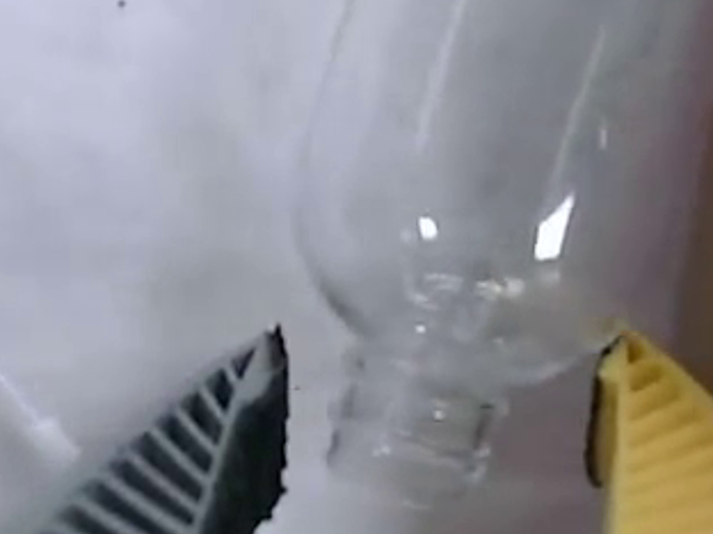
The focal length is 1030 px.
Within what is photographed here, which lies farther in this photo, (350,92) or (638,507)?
(350,92)

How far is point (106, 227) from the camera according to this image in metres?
0.14

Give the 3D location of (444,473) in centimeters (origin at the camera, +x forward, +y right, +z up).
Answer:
(14.0, 1.2, -2.8)

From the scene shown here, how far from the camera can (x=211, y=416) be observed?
0.11m

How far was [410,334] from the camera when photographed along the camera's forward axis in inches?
5.40

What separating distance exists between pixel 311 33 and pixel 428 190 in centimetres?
2.7

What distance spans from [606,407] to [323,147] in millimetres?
50

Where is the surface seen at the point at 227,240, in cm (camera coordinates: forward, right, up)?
(13.7, -1.7, 0.4)

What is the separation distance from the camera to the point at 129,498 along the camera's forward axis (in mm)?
99

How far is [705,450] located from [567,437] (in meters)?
0.04

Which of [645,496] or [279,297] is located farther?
[279,297]

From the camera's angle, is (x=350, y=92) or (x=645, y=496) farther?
(x=350, y=92)

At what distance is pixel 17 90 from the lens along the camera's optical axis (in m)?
0.14

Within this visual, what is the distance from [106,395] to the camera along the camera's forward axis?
0.14m

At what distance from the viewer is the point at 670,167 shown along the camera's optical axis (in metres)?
0.14

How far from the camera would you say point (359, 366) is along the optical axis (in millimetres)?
138

